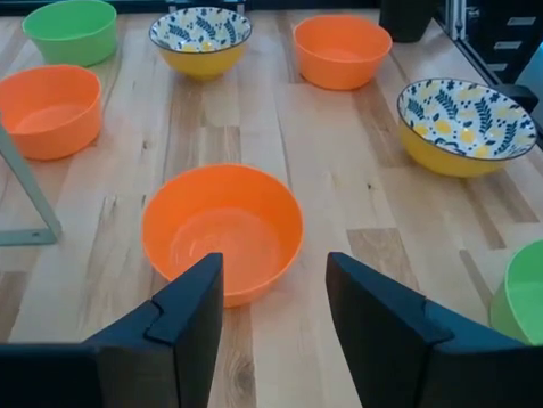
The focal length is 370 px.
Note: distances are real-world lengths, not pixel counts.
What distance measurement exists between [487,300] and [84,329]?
0.993 ft

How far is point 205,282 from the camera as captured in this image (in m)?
0.083

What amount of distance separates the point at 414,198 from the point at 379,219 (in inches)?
1.78

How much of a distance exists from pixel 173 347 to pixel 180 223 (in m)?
0.260

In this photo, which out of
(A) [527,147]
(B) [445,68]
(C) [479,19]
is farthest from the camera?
(C) [479,19]

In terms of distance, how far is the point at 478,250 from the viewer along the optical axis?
321mm

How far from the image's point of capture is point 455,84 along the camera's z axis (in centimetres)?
38.9

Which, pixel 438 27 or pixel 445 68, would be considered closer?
pixel 445 68

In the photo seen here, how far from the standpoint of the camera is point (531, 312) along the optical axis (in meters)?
0.286

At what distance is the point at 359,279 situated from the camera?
0.286 ft

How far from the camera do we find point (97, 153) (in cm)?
37.2

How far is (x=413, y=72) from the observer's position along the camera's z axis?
49.8cm

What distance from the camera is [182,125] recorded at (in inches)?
15.96

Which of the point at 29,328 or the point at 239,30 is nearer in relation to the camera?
the point at 29,328

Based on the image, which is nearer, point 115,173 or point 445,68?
point 115,173

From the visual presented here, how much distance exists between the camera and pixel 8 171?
34.8 centimetres

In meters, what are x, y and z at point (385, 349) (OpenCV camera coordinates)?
(0.022, 0.029, 0.074)

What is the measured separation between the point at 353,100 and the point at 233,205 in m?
0.220

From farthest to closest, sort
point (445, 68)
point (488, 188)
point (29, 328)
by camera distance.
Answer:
1. point (445, 68)
2. point (488, 188)
3. point (29, 328)

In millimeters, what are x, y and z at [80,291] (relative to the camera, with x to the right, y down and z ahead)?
(-148, 68, 274)

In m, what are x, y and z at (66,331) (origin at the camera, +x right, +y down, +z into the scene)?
(-0.148, 0.092, 0.254)

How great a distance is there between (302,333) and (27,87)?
387 millimetres

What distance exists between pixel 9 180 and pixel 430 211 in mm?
402
